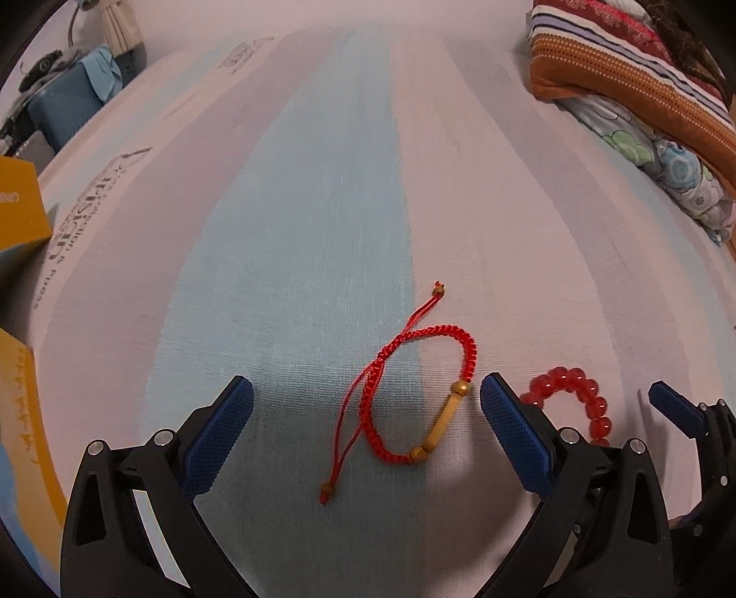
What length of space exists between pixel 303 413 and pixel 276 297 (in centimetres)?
6.5

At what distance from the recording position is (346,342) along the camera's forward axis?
13.8 cm

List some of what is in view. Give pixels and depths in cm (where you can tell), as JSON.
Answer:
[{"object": "bed sheet", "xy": [322, 207], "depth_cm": 18.8}, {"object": "bead ring", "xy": [575, 396]}, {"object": "red braided cord bracelet", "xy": [414, 391]}]

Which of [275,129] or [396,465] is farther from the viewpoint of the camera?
[275,129]

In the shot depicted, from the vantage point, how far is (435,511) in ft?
0.32

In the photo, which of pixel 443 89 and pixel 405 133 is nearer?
pixel 405 133

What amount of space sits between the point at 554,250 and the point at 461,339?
0.12 meters

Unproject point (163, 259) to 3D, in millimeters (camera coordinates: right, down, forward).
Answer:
(-143, -30, 160)

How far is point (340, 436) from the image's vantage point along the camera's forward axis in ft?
0.37

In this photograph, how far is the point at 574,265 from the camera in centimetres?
17.6

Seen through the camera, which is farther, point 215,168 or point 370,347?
point 215,168

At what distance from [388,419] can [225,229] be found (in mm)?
159

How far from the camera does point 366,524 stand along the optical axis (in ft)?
0.31

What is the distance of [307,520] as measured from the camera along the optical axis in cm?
9.4

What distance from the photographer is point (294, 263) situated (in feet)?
0.53

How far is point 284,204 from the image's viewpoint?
0.621 feet

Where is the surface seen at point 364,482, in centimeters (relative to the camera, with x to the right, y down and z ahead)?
(-0.1, 7.7, 10.4)

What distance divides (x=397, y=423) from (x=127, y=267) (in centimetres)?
21.4
